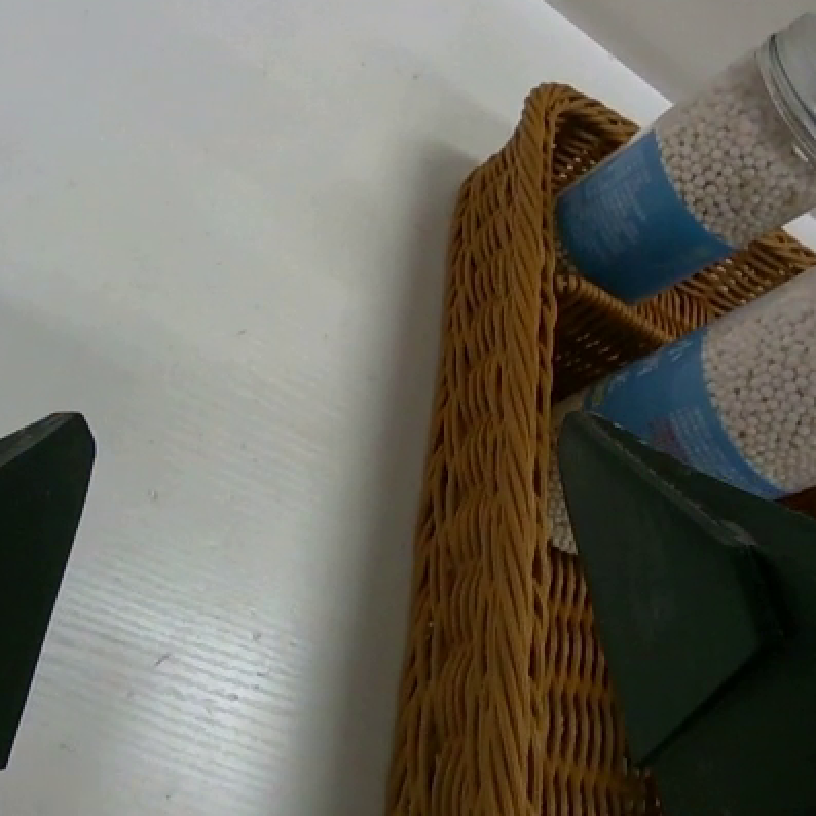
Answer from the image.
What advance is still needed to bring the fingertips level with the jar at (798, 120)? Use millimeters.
133 millimeters

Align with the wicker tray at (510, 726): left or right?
right

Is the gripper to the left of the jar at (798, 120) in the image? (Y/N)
Y

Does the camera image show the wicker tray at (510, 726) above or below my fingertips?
below

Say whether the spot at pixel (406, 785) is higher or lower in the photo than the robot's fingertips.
lower

